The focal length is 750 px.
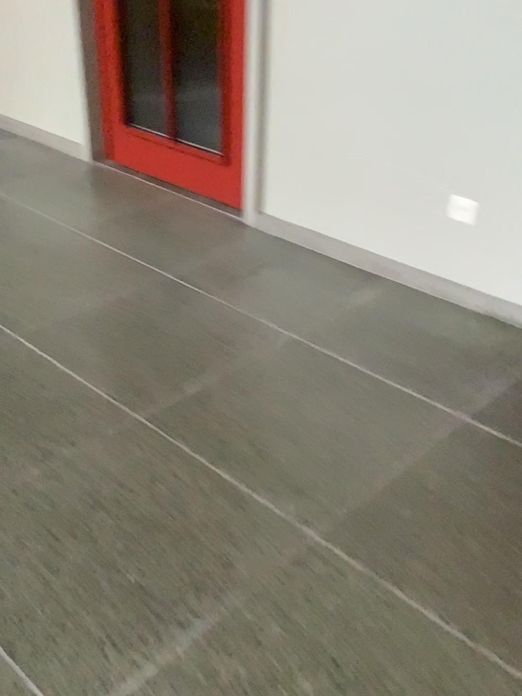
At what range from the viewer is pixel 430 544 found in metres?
1.79

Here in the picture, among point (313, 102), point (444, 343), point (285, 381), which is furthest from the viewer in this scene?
point (313, 102)

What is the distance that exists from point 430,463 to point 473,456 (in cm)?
13

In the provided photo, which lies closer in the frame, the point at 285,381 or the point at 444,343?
the point at 285,381

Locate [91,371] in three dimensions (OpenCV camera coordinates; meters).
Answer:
(-0.55, 0.08, 2.41)

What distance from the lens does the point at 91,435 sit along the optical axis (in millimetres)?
2124

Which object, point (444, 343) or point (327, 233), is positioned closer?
point (444, 343)

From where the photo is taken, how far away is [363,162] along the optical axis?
117 inches

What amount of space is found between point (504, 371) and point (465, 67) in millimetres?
1034

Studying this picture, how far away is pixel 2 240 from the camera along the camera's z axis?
3289 millimetres

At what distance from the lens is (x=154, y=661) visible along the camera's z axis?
1501 millimetres

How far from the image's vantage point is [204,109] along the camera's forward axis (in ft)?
13.8

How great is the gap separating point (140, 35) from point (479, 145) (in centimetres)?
218

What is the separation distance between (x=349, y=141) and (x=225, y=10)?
876mm

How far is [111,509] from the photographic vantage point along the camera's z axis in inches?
73.6

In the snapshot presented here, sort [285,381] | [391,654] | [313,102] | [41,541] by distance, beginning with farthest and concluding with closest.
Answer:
[313,102]
[285,381]
[41,541]
[391,654]

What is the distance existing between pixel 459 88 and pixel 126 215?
168 cm

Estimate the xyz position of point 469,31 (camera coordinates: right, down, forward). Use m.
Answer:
(0.69, -1.05, 2.49)

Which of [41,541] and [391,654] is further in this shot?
[41,541]

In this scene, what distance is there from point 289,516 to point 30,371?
3.38 ft

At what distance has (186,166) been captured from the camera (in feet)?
12.5

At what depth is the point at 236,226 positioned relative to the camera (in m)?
3.50

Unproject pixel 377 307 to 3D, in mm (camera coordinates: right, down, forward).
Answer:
(441, -153, 2841)
